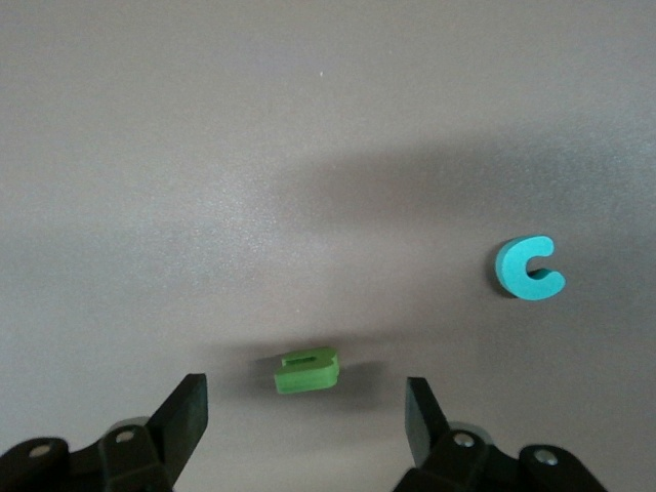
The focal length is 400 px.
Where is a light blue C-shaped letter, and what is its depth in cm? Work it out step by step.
Position in the image: (540, 284)
Edges: (518, 237), (538, 300)
Size in pixels = sqrt((538 - 518)^2 + (300 - 237)^2) = 66 px
Physical size ≈ 2.5 cm
Depth = focal length * physical size / size in pixels = 400 * 2.5 / 66 = 15.2 cm
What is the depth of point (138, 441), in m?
0.106
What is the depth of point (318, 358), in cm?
16.0
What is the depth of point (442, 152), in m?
0.157
